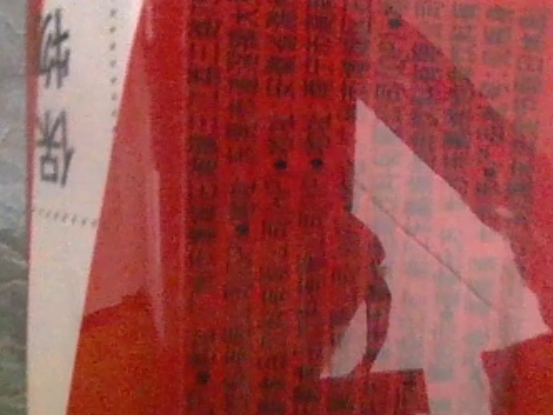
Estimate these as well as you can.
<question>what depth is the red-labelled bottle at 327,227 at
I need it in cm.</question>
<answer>5.6 cm</answer>
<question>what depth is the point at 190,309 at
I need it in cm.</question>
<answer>5.6 cm</answer>
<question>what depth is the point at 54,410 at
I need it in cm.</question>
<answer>6.5 cm</answer>
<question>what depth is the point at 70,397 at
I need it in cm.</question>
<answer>6.3 cm</answer>
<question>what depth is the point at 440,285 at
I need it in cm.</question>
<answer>5.8 cm</answer>
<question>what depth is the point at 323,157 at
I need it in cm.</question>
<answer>5.5 cm</answer>
